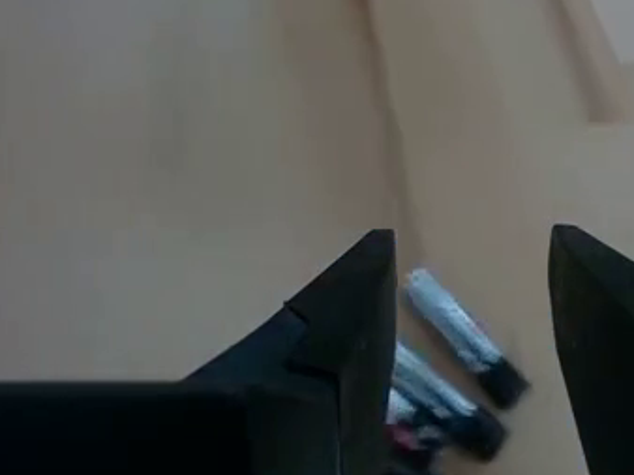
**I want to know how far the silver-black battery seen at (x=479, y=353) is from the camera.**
16.3 centimeters

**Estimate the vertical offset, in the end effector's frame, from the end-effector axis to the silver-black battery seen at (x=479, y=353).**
down: 5.3 centimeters

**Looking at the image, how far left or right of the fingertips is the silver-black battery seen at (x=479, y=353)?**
right: 1.0 centimeters

